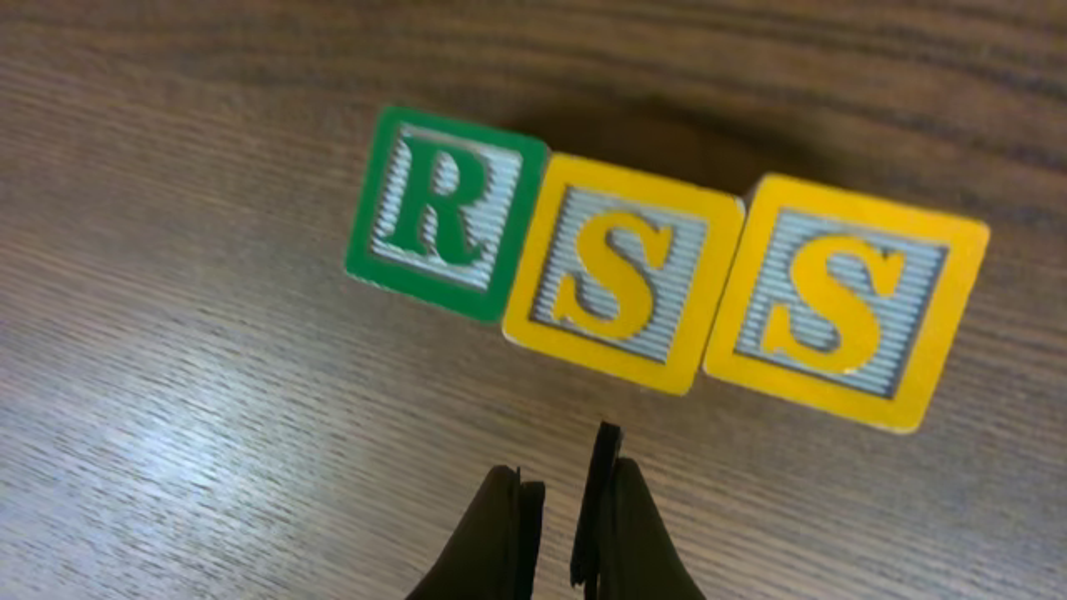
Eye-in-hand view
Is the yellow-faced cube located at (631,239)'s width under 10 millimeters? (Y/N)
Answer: N.
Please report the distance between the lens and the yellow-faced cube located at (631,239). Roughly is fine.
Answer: Approximately 8 centimeters.
